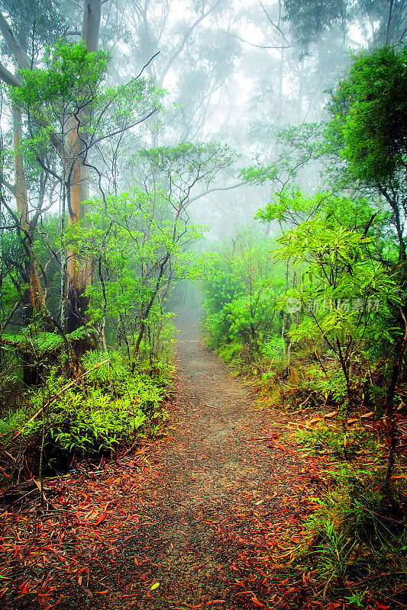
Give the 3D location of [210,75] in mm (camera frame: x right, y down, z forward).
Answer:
(500, -16698, 20750)

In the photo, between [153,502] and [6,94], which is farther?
[6,94]

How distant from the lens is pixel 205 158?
834 centimetres

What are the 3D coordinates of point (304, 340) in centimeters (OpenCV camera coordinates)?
(189, 66, 534)

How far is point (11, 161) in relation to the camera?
8.17m

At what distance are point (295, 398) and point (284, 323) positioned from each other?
1.59 m

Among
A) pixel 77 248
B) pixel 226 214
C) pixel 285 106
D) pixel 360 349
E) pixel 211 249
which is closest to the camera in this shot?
pixel 360 349

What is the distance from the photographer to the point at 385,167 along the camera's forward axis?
3201 millimetres

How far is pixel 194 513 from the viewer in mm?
2143

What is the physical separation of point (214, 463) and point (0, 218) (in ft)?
18.3

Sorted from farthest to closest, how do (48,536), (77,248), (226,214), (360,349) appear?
(226,214) > (77,248) > (360,349) > (48,536)

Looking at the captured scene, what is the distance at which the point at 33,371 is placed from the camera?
4133mm

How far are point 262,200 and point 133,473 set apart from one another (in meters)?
34.2

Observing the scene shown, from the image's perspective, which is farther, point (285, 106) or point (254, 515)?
point (285, 106)

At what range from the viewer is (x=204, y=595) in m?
1.48

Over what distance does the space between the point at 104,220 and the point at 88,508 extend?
4.79m

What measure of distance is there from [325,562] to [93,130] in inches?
267

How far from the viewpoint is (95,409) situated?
3260mm

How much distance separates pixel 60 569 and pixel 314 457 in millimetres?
2109

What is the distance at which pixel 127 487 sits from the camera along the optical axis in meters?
2.54

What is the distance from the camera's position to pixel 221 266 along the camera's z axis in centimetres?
1005

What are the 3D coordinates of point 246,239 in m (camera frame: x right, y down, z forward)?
(1.43, -2.19, 9.56)

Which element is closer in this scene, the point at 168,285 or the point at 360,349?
the point at 360,349
